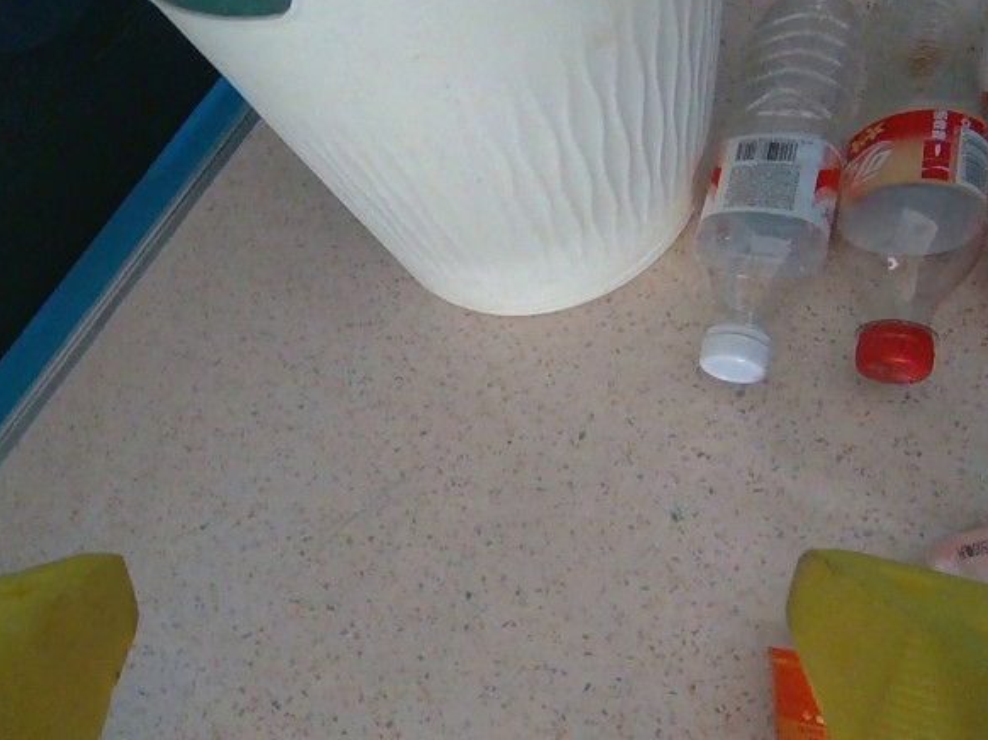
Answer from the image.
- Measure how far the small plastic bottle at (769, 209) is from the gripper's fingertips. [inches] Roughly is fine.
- 11 inches from the fingertips.
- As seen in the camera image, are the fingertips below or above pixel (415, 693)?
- In the camera image, the fingertips are above pixel (415, 693).
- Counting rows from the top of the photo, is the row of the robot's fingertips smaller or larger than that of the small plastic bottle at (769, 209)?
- The row number is larger for the robot's fingertips.
